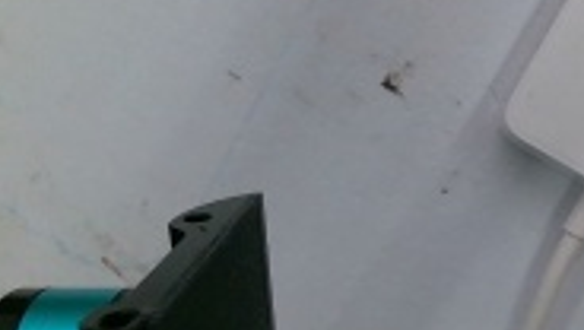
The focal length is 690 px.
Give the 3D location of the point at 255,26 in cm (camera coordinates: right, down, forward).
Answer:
(-1.1, -5.0, 26.5)

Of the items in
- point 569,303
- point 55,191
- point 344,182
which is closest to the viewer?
point 569,303

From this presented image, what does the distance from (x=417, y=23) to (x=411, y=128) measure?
37 millimetres

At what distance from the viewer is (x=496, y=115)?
23.9 cm

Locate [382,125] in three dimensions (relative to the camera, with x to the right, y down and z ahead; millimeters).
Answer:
(33, -14, 250)

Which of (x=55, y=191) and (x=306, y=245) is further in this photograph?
(x=55, y=191)

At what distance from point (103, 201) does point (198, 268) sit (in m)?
0.198

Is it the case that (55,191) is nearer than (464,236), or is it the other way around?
(464,236)

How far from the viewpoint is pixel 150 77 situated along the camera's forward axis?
0.275 m

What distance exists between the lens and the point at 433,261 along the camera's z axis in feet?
0.799

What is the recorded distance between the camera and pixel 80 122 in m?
0.282

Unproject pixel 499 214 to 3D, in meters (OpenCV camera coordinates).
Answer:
(0.074, 0.017, 0.237)

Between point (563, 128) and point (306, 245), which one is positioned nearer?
point (563, 128)

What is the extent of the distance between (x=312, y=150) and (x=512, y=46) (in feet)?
0.266

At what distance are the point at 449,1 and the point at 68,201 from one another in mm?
160

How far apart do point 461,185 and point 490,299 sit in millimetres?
43

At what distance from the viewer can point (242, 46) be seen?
266 mm

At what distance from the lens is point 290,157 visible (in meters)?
0.259

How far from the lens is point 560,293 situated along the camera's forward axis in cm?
23.0

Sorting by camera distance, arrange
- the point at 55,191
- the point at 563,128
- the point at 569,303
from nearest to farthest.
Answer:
the point at 563,128, the point at 569,303, the point at 55,191

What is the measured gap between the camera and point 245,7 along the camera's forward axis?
26.6cm

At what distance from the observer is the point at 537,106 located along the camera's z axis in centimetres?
20.8

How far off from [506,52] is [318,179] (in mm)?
81
